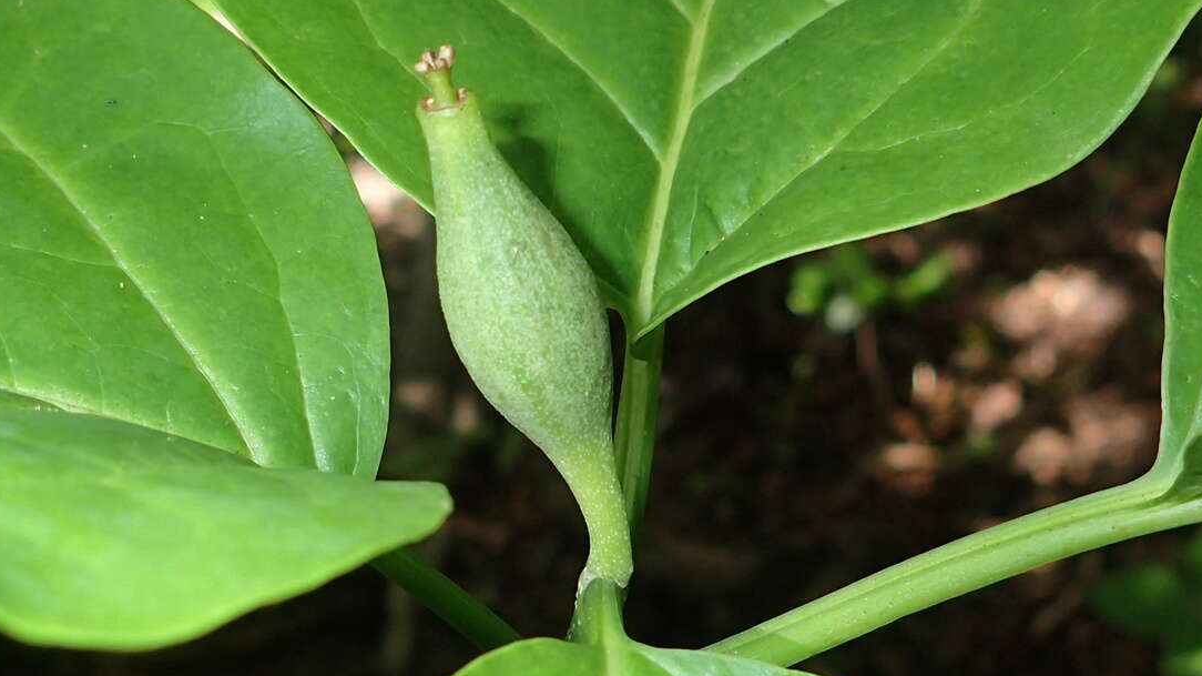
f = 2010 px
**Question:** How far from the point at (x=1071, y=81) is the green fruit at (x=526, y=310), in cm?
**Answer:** 4.7

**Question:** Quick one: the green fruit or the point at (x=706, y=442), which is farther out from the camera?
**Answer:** point at (x=706, y=442)

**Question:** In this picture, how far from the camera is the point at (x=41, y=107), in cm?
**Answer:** 15.9

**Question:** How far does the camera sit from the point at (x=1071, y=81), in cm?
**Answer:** 15.2

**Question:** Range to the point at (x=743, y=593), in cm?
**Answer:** 42.2

